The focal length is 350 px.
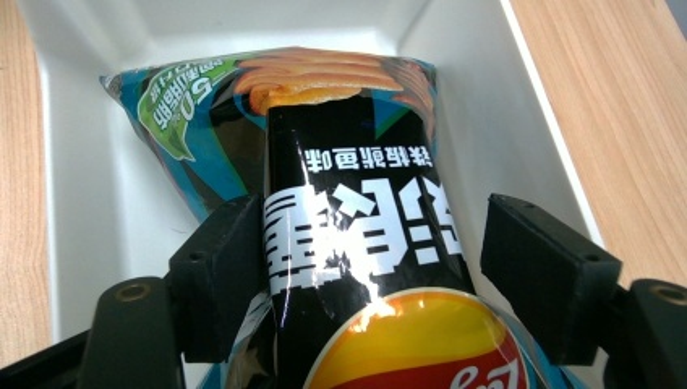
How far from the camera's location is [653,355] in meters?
0.052

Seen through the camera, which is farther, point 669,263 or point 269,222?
point 669,263

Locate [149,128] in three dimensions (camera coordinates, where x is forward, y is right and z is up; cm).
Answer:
(13.4, -7.4, 2.5)

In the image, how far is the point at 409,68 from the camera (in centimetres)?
11.7

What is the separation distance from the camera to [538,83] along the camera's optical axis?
5.89 inches

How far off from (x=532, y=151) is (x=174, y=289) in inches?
5.83

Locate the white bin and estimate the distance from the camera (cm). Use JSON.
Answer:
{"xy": [88, 211], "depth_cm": 16.1}

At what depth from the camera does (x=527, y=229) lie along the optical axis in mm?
80

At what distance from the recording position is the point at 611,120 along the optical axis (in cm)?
26.4

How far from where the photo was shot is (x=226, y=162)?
0.120 m

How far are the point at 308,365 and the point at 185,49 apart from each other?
195mm

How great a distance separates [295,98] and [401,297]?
5.8 cm

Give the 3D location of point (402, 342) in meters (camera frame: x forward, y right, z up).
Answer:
(0.074, 0.013, -0.031)

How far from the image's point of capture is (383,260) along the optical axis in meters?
0.078

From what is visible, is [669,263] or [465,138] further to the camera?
[669,263]

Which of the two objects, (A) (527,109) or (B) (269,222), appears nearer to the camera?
(B) (269,222)

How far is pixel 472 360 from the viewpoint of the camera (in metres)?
0.078

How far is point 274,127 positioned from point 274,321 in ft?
0.156
